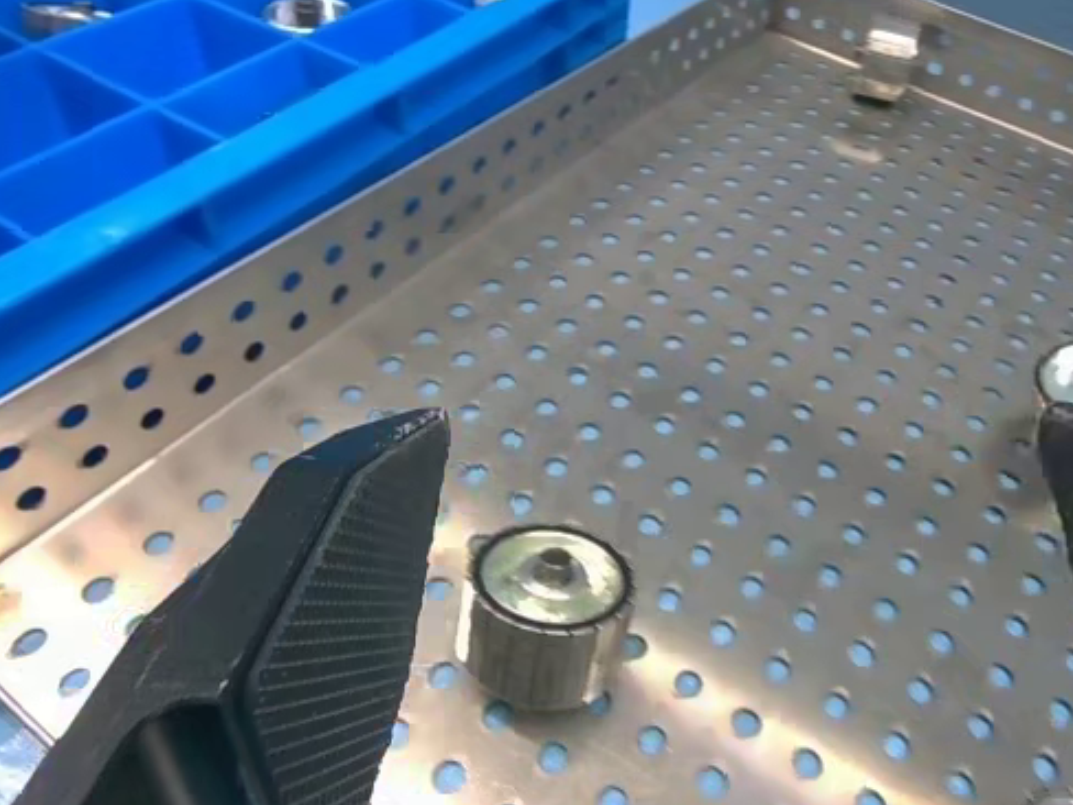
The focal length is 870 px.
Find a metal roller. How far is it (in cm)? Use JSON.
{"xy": [546, 610], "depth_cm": 19.9}
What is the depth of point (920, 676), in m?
0.22
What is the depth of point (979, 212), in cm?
36.0
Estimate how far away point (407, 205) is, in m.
0.28
